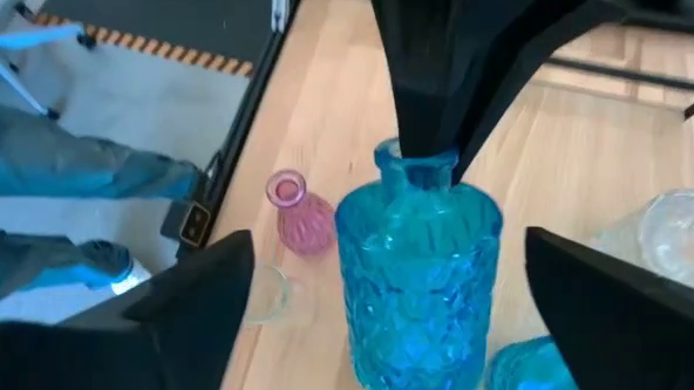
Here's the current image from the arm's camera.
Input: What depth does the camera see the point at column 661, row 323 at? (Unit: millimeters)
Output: 62
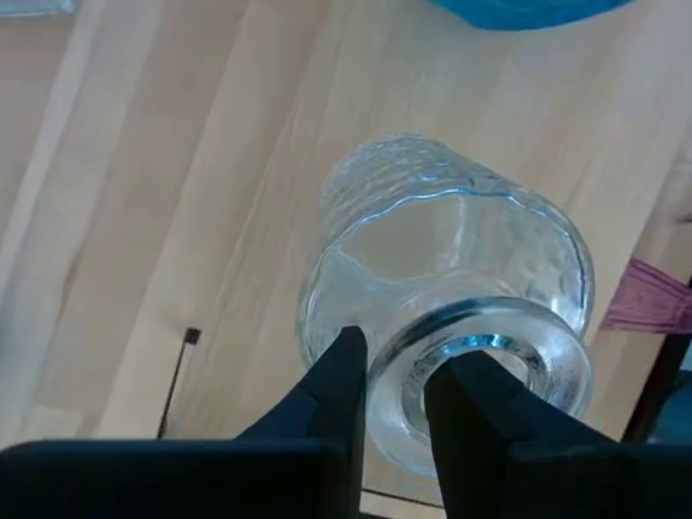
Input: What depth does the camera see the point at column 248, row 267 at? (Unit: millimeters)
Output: 200
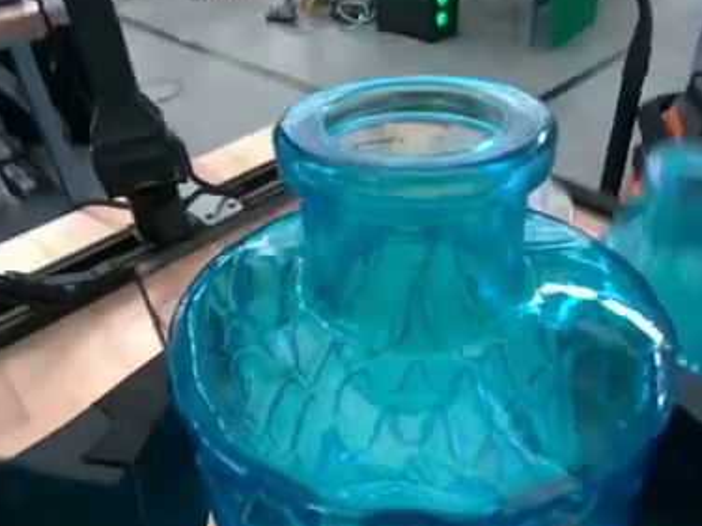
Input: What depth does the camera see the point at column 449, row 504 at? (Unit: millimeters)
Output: 61
